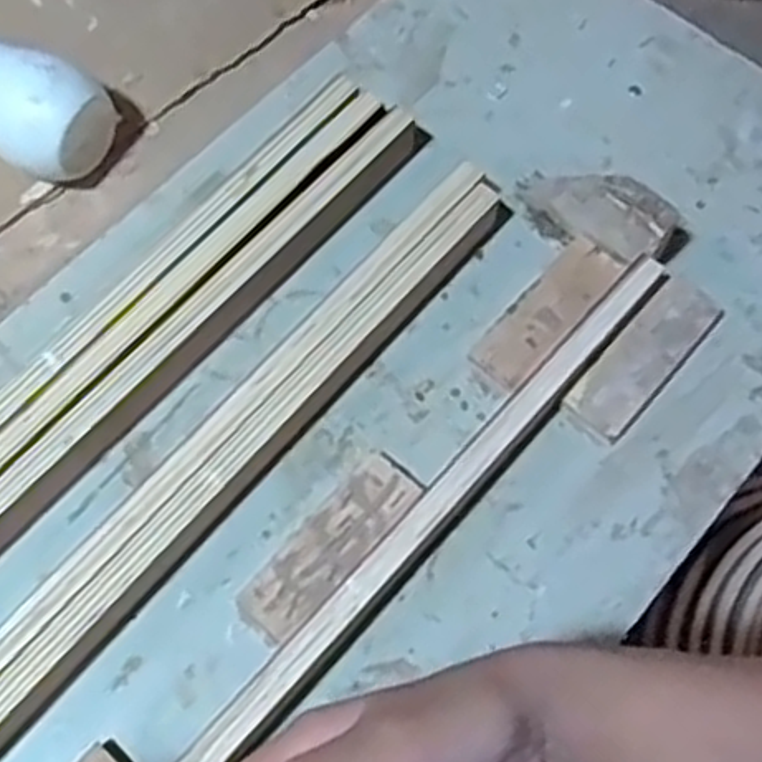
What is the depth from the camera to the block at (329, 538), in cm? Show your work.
Opposite edges: (399, 467), (250, 628)
True size across the view ≈ 10.7 cm
Size in the image = √((399 − 250)² + (628 − 467)²) = 219 px
Focal length ≈ 1090 px
Distance = focal length × true size / size in the image = 1090 × 10.7 / 219 = 53.3 cm
